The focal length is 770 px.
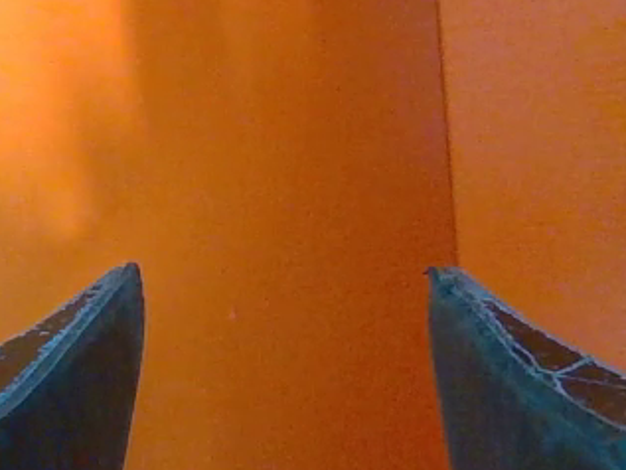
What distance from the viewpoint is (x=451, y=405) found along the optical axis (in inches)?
5.17

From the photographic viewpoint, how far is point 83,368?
0.350 ft

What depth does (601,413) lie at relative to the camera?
8.3 cm

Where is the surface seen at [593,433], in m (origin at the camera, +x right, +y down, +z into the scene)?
(0.027, 0.019, 0.076)

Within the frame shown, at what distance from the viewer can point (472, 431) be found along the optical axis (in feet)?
0.385

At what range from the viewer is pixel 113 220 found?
0.165 m

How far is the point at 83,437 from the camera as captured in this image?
0.351ft

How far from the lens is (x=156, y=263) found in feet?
0.570

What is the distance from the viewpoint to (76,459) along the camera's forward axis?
0.103 metres

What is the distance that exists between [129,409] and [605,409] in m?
0.083

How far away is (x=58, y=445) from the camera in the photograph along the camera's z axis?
0.315 feet

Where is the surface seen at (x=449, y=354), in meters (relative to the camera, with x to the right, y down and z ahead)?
(0.023, 0.020, 0.133)

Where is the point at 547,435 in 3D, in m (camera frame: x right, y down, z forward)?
(0.025, 0.021, 0.084)
